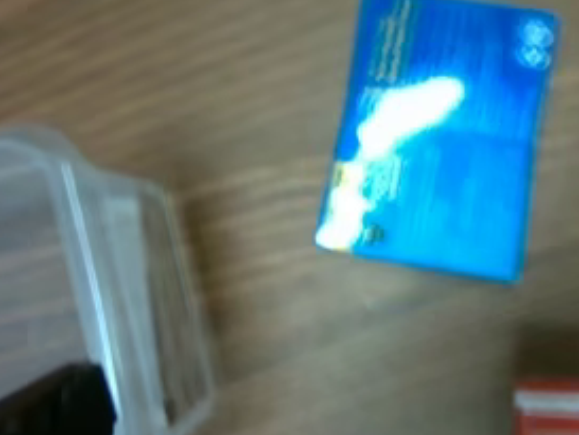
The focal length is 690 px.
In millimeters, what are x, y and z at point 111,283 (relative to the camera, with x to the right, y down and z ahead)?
(-54, 20, 235)

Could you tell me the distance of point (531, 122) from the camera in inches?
10.37

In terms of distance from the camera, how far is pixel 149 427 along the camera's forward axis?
9.32 inches

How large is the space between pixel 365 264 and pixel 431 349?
4.7cm

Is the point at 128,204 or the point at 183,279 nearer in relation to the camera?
the point at 128,204

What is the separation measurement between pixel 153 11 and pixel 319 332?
0.552 feet

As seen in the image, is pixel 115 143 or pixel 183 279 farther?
pixel 115 143

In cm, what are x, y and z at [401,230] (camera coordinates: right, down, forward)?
(4.5, 0.5, 27.5)

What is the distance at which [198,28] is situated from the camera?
330 millimetres

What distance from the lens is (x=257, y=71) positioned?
0.32 meters

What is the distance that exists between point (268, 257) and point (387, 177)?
0.238ft

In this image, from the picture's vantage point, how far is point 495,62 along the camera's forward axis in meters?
0.27

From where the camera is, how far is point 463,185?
0.27 m

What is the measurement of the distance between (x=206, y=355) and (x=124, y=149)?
4.00 inches

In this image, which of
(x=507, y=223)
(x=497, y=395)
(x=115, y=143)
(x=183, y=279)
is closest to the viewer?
(x=507, y=223)

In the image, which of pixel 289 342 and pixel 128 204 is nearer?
pixel 128 204

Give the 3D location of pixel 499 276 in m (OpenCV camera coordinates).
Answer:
(0.083, 0.024, 0.265)

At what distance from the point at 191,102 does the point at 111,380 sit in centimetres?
15.0

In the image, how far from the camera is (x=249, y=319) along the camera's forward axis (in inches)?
12.64

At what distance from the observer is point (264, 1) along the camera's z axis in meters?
0.32

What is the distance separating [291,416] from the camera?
12.41 inches

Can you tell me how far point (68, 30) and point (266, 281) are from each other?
0.501 feet

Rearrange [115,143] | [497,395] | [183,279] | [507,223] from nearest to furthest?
[507,223]
[497,395]
[183,279]
[115,143]
